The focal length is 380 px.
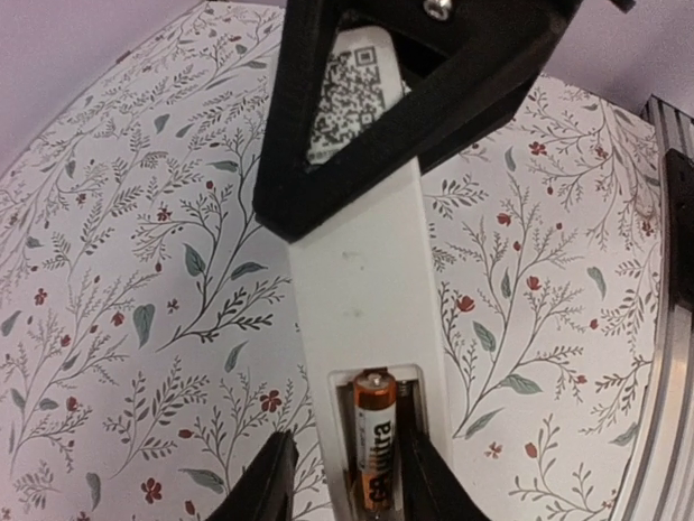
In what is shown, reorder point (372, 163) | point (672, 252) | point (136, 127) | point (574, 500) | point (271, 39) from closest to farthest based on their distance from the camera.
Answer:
point (372, 163), point (574, 500), point (672, 252), point (136, 127), point (271, 39)

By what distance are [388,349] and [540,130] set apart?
33.9 cm

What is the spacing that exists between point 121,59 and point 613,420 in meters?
0.706

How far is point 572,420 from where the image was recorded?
207 millimetres

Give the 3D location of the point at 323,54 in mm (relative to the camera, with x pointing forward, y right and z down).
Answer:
(83, -6, -50)

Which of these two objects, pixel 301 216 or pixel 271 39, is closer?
pixel 301 216

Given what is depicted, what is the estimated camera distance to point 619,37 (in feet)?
1.087

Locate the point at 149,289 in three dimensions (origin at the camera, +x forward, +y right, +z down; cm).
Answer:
(26.7, -15.1, 2.3)

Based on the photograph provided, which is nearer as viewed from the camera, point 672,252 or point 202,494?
point 202,494

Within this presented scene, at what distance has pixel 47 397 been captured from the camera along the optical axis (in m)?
0.225

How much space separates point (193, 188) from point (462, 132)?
0.876ft

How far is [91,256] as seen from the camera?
28.4cm

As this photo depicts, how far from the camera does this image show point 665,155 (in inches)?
12.49

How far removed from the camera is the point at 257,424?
220 millimetres

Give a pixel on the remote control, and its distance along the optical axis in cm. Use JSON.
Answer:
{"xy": [363, 280], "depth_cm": 8.9}

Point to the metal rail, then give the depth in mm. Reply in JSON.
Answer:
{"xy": [676, 326], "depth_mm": 229}

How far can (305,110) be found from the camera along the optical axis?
84 millimetres

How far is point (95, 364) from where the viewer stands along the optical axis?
0.782 feet

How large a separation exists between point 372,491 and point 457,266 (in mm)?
198
